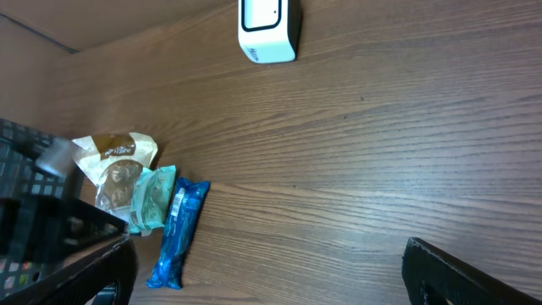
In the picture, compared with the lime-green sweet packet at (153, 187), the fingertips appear lower.
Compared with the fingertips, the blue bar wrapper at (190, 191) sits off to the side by 5.3 inches to the left.
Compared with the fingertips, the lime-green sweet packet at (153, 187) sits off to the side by 8.2 inches to the left.
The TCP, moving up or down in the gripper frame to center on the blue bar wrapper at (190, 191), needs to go 7.3 inches down.
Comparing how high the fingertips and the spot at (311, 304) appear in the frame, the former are higher.
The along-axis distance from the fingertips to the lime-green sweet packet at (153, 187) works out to 13.7 inches.
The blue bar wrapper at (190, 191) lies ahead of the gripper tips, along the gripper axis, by 12.7 inches.
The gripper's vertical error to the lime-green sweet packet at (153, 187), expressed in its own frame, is 7.6 inches down.
